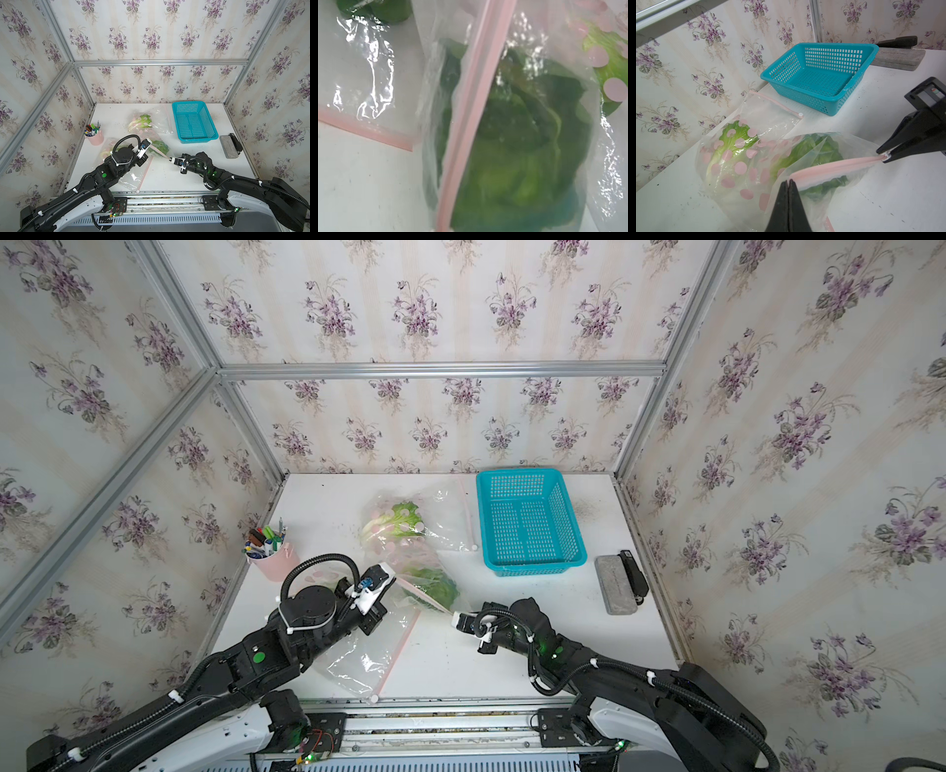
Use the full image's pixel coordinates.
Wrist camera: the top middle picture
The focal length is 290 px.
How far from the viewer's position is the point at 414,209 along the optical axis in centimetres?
22.8

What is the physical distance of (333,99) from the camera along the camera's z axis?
0.780ft

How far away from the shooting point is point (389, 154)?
24.0 centimetres

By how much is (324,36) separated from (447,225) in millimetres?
261

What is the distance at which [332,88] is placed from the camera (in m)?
0.242

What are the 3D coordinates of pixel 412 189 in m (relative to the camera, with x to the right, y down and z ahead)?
(-0.050, 0.055, 0.235)

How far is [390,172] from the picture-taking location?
0.233 metres

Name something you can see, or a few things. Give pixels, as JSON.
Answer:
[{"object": "cabbage", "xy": [516, 153]}]

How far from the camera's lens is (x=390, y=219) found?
0.700 ft

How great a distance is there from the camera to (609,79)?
0.348 meters

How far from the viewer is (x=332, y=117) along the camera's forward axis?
0.229 metres

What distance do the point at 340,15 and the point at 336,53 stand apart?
0.056 meters

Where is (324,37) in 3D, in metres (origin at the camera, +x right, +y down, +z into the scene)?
(-0.146, -0.072, 0.267)
